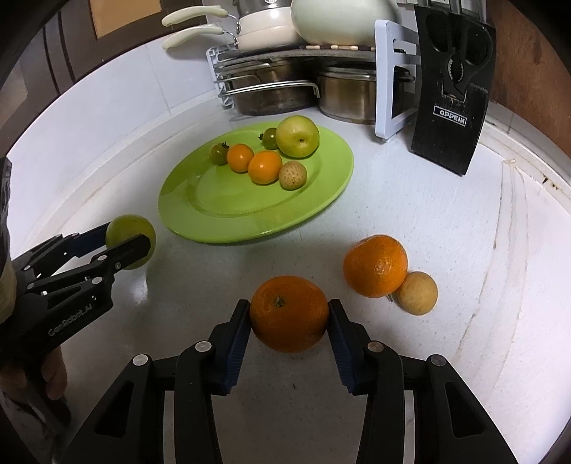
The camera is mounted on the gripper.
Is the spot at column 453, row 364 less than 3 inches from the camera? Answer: No.
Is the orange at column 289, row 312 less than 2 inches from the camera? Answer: No.
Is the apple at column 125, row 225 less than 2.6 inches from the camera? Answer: No.
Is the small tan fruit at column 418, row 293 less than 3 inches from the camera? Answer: No.
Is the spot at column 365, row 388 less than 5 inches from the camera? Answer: Yes.
